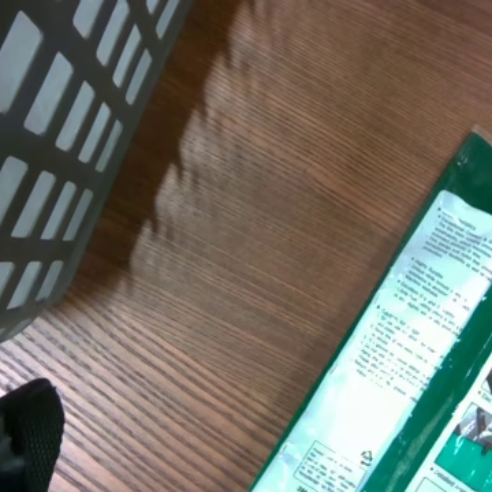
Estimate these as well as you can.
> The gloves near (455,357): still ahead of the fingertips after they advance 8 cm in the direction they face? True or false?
True.
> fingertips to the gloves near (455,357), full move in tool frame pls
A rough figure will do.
9 cm right, 9 cm down, 12 cm forward.
